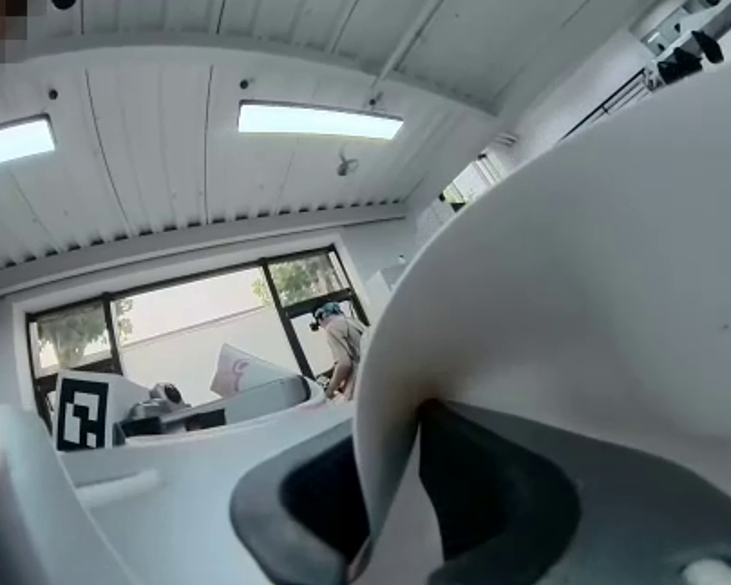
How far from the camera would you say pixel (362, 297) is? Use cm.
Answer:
316.3 cm
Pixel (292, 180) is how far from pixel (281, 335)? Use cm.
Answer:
154.8 cm
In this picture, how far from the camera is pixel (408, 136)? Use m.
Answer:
2.332 m
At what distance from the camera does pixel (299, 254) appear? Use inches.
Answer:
125.2 in
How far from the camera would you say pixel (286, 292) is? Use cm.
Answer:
297.8 cm
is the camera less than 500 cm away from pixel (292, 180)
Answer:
yes
